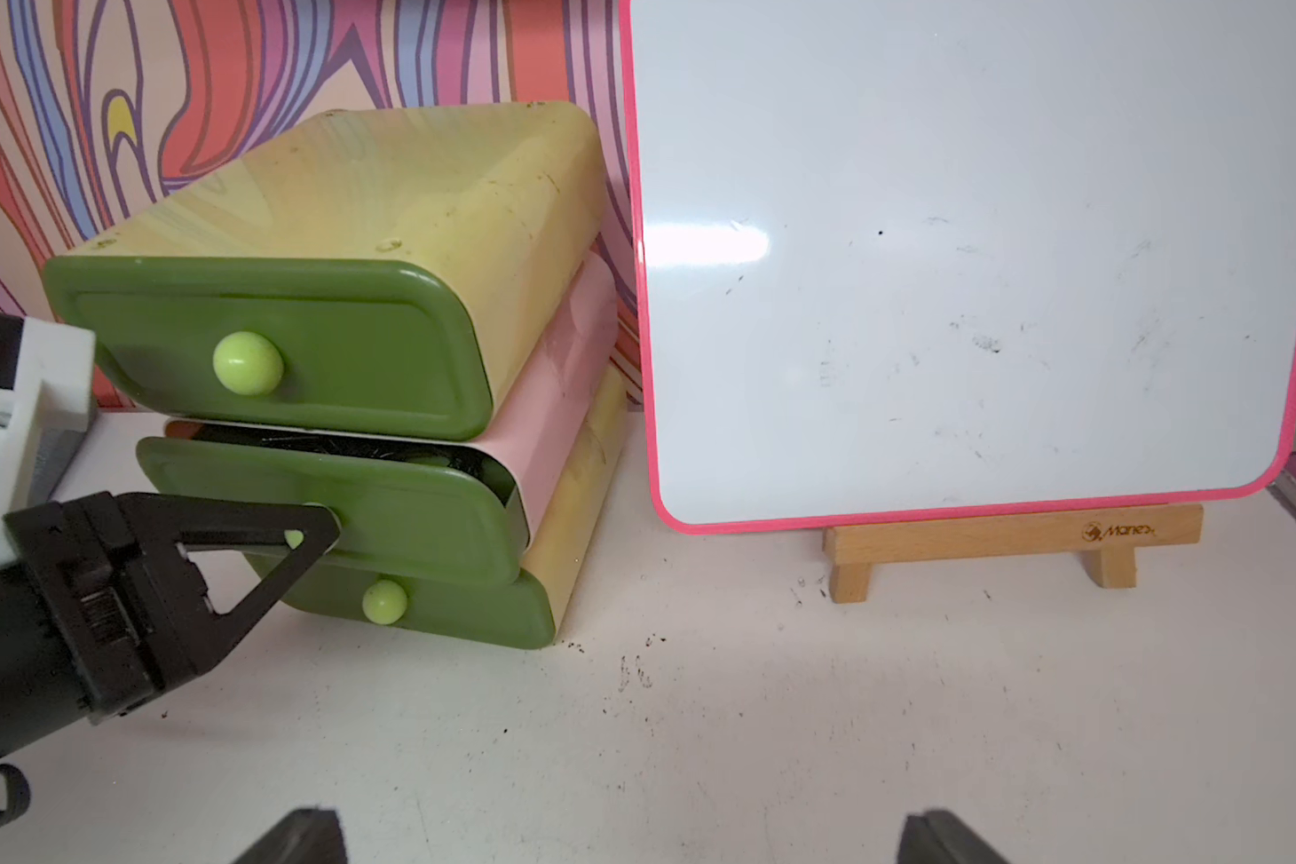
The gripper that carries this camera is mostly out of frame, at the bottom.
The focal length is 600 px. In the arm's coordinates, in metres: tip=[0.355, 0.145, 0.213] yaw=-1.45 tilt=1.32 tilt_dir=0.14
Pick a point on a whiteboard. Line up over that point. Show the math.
Whiteboard: pixel (988, 194)
Going straight down, the gripper lands: below the image
Gap right in the image ≈ 0.181 m
Gap up in the image ≈ 0.292 m
Image right, in the arm's axes = (cos(yaw), sin(yaw)) = (cos(-1.45), sin(-1.45)) = (0.121, -0.993)
Image up, in the arm's axes = (-sin(yaw), cos(yaw)) = (0.993, 0.121)
Move = gap right × image right + gap up × image up = 0.181 × (0.121, -0.993) + 0.292 × (0.993, 0.121) = (0.312, -0.144) m
New position = tip + move = (0.355, 0.145) + (0.312, -0.144) = (0.667, 0.001) m
Length of the move = √(0.312² + (-0.144)²) = 0.344 m
Lined up already (within 0.02 m)? 0.344 ≥ 0.02, so no
